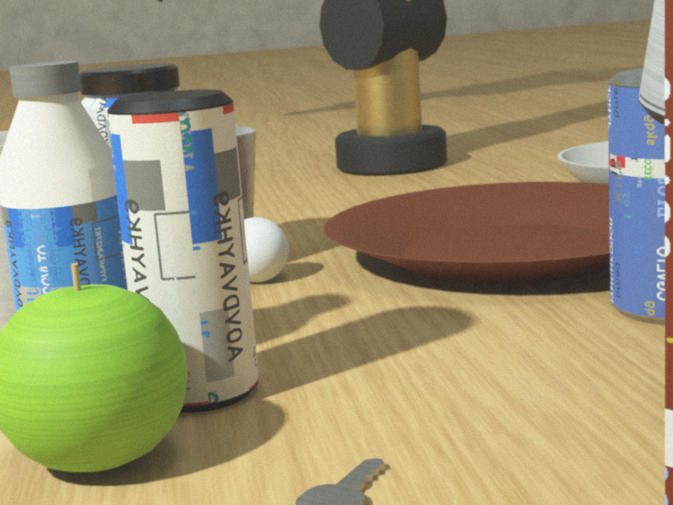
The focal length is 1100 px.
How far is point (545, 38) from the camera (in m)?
3.10
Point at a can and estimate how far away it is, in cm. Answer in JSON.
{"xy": [188, 232], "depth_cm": 45.0}
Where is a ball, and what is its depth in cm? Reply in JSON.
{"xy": [265, 249], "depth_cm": 65.9}
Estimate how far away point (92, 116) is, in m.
0.63
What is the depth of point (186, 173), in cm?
44.5
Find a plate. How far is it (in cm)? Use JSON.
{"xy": [485, 231], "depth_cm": 75.5}
